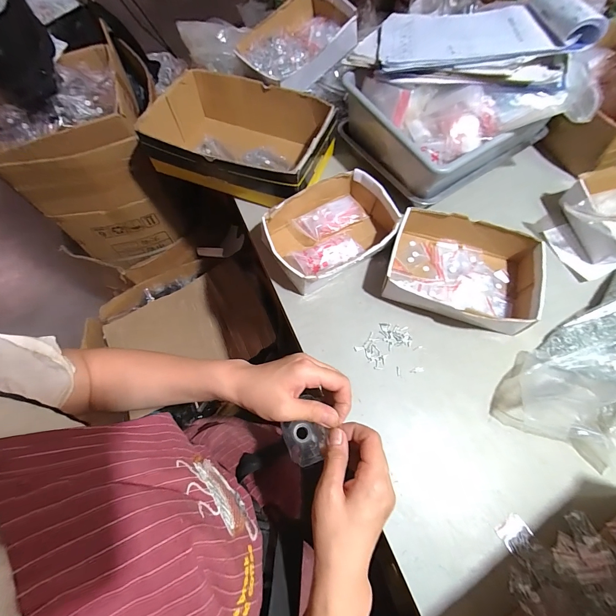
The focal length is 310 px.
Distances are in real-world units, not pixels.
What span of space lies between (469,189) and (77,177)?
0.880m

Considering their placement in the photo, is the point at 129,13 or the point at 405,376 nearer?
the point at 405,376

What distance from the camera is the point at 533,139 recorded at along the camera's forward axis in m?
0.674

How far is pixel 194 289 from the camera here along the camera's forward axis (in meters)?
1.104

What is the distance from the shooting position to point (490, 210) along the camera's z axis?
0.655 m

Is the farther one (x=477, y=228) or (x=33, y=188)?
(x=33, y=188)

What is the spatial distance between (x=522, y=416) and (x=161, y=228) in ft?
3.214

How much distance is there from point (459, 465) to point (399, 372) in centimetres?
15.2

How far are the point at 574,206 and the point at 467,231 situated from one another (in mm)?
183

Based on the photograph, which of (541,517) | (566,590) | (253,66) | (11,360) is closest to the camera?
(11,360)

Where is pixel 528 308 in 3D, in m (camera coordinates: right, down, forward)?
(0.353, 0.000, 0.503)

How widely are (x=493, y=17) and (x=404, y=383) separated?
732mm

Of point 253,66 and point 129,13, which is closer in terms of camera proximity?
point 253,66

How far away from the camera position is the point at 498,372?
51.1 centimetres

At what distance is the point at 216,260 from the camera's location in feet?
3.639

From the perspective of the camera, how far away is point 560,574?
39.0cm

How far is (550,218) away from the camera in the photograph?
644mm

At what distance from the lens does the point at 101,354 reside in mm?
385

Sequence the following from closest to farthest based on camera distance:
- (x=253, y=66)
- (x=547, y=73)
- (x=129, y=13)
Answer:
1. (x=547, y=73)
2. (x=253, y=66)
3. (x=129, y=13)

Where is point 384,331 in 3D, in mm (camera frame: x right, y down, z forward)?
(132, 40, 539)

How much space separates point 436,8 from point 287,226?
0.567 meters

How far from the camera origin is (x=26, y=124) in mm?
714

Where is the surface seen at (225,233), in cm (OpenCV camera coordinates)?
(-29.9, -26.9, 113.9)
